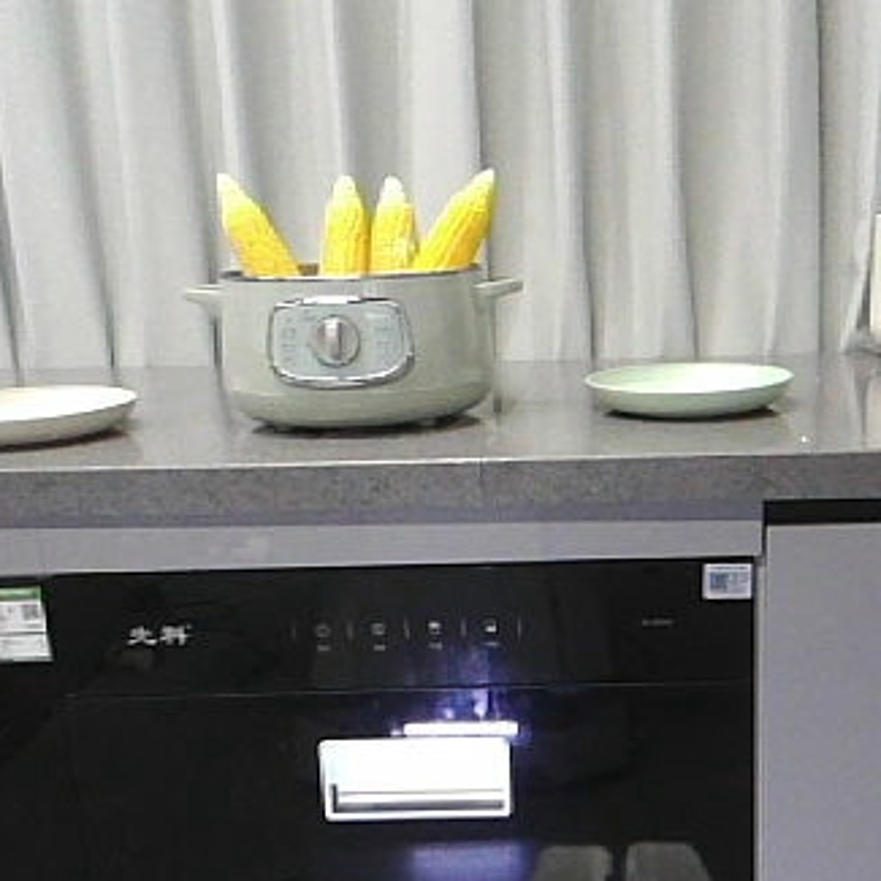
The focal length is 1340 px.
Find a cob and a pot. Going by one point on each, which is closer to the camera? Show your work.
Cob: at (261, 250), depth ≈ 138.9 cm
Pot: at (323, 351), depth ≈ 120.1 cm
Compare the depths: 120.1 < 138.9
Answer: pot
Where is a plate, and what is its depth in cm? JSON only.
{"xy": [98, 407], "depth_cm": 123.4}
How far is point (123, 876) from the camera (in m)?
1.19
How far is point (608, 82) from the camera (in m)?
1.59
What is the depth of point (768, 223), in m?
1.62
